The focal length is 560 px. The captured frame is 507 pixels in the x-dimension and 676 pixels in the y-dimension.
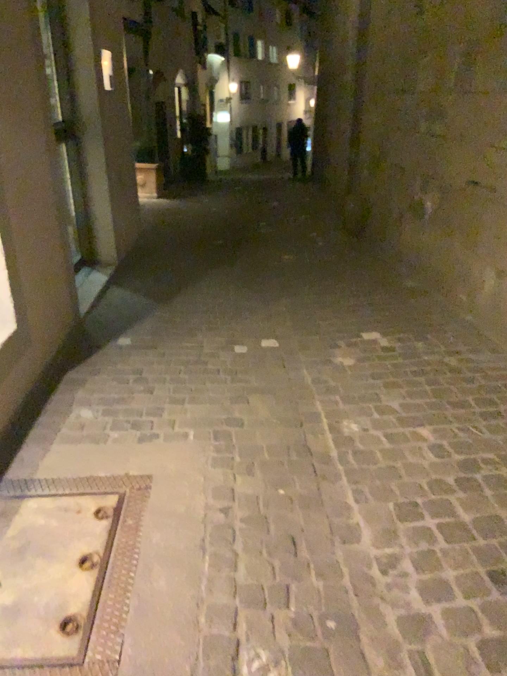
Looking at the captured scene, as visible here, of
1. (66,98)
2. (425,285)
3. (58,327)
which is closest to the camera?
(58,327)

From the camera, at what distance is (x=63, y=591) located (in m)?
1.63

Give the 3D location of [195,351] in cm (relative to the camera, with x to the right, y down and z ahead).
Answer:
(-32, 12, 320)

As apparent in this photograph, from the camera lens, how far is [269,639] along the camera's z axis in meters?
1.50

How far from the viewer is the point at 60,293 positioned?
304 centimetres

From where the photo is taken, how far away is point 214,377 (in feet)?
9.49

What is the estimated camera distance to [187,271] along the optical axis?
4.70 m

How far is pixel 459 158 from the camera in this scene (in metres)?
3.80

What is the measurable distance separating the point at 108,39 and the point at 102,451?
12.0 ft

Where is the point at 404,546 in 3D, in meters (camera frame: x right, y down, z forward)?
(0.49, 0.69, 1.81)

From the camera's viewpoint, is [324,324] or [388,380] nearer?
[388,380]

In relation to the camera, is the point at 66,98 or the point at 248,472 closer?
the point at 248,472

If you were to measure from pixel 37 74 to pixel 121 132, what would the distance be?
2.13m

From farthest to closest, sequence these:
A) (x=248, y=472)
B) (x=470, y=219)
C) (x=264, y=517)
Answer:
(x=470, y=219), (x=248, y=472), (x=264, y=517)

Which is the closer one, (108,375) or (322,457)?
(322,457)

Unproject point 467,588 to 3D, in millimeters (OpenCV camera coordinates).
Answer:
(626, 752, 1640)

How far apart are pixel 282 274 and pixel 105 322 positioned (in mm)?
1672

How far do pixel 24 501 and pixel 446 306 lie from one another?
9.52 feet

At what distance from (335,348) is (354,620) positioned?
1.86 m

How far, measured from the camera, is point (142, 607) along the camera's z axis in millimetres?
1574

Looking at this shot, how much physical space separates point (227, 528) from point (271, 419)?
0.72 m

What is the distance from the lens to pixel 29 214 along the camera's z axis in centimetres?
262

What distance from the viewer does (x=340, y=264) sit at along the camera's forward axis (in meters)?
4.97
